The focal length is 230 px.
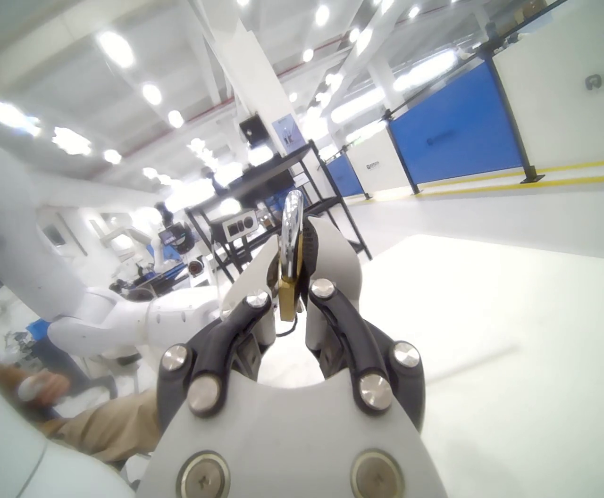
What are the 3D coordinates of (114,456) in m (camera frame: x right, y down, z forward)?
(-0.554, 0.659, 0.611)

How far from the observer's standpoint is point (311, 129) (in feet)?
20.467

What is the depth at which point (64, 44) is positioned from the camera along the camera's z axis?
2.452 metres

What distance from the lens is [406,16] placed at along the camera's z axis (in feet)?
15.152

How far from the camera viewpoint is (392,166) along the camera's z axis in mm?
3183

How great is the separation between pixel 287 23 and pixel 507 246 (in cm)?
541.1

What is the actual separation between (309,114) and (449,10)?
3.892 m

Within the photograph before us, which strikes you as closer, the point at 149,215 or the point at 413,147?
the point at 413,147

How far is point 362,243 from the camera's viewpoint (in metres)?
1.332

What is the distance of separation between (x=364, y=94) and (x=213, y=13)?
4.359m

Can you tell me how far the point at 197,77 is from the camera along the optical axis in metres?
4.240

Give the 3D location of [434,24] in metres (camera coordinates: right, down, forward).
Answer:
(3.238, -5.089, 4.940)

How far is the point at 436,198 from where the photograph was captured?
257.8 cm

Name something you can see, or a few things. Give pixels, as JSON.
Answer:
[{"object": "silver shackle", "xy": [292, 216]}]

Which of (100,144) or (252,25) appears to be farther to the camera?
(100,144)

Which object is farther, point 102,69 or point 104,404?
point 102,69

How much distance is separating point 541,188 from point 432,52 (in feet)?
19.070

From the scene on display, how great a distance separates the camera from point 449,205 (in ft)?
7.271
